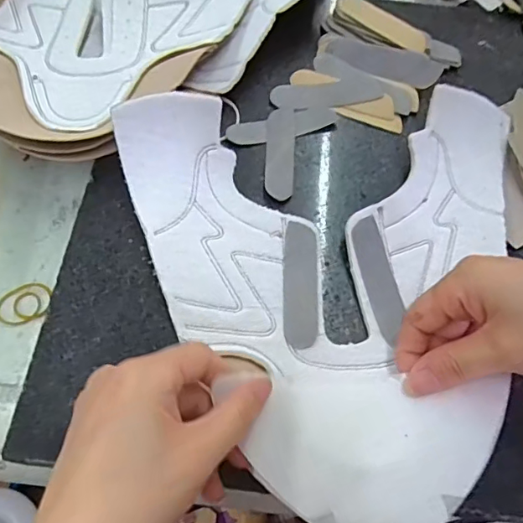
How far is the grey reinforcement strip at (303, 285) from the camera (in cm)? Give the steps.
Edges: (301, 222), (301, 349)
Real size ≈ 7.7 cm
Size in the image = 349 - 222 = 127 px
Focal length ≈ 510 px
Distance from the camera = focal length * real size / size in the image = 510 * 7.7 / 127 = 30.9 cm
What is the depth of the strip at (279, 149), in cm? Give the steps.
Edges: (281, 109), (278, 201)
Real size ≈ 6.5 cm
Size in the image = sqrt((281 - 278)^2 + (201 - 109)^2) = 92 px
Distance from the camera = focal length * real size / size in the image = 510 * 6.5 / 92 = 36.0 cm
